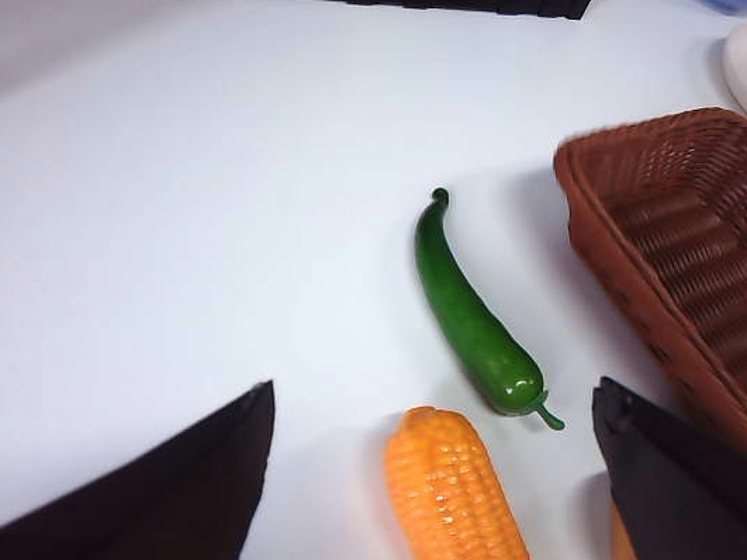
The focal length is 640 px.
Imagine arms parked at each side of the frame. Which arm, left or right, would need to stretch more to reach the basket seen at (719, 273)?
left

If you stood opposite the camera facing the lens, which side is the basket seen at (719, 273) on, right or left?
left

